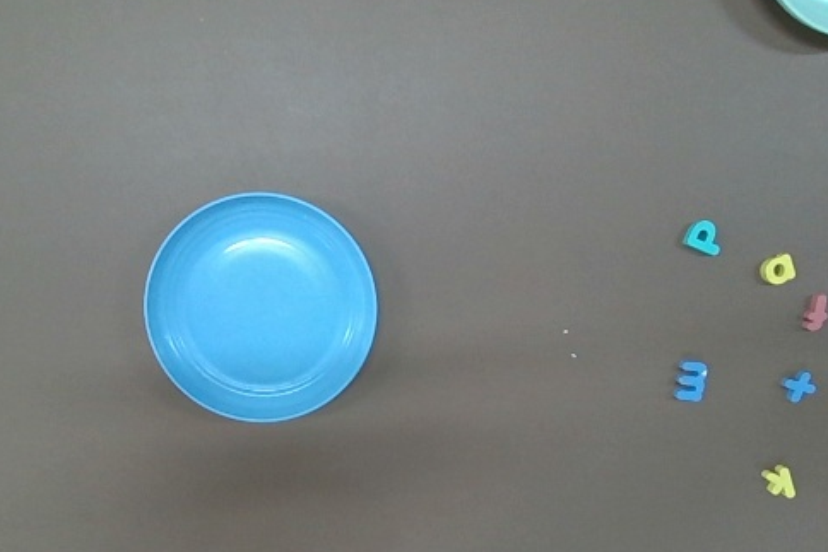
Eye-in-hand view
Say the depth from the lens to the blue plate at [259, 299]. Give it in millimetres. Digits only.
581
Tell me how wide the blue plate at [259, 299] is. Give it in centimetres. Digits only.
19.7
